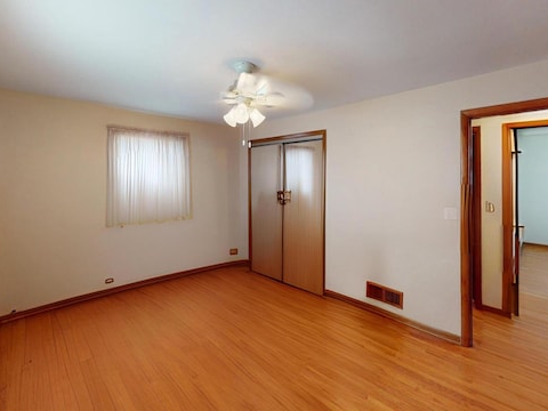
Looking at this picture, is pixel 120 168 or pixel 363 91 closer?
pixel 363 91

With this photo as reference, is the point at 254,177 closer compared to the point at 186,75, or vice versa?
the point at 186,75

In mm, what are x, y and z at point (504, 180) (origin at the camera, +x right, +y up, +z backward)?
(2547, 272, -3163)

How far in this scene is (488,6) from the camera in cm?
147

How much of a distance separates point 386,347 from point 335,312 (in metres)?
0.76

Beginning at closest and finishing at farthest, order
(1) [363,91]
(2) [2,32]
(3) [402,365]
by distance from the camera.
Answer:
(2) [2,32]
(3) [402,365]
(1) [363,91]

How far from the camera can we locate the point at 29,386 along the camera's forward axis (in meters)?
2.02

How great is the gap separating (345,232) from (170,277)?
104 inches

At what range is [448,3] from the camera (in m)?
1.45

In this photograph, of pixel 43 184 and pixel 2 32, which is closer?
pixel 2 32

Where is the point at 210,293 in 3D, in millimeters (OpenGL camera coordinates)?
(-839, -1165, -3719)

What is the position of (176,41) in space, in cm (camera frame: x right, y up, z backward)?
(-64, 107, -185)

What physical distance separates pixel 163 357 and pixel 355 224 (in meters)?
2.38

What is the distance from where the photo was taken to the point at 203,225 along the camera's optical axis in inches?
180

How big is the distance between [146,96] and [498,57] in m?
3.21

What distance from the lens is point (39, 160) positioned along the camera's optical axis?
311cm

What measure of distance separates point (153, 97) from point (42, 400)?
281 centimetres

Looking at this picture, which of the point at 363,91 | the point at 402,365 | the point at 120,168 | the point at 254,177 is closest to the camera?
the point at 402,365

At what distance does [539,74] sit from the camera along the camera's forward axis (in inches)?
85.1

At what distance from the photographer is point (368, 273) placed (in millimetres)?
3262

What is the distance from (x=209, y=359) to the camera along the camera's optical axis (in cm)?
236

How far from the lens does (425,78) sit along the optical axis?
2507 millimetres

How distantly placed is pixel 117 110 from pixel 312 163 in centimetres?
263
